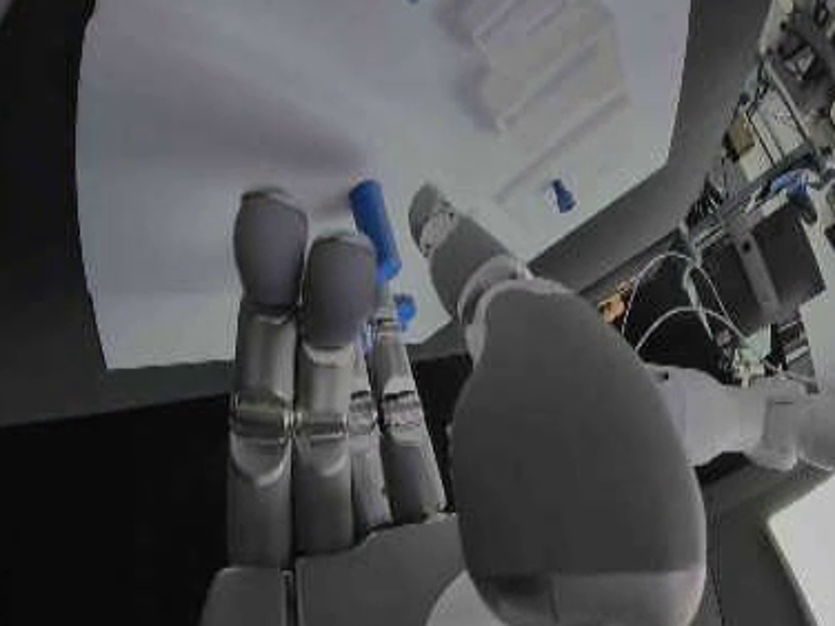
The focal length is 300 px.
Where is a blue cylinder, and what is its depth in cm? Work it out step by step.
Location: (367, 200)
Endpoints: (362, 182), (388, 280)
Span in the image = sqrt((388 - 362)**2 + (280 - 182)**2) = 101 px
True span ~ 4.3 cm
Depth = focal length * true span / span in the image = 300 * 4.3 / 101 = 12.8 cm
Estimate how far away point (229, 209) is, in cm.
10.7
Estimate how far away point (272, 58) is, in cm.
7.3
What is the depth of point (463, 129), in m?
0.140
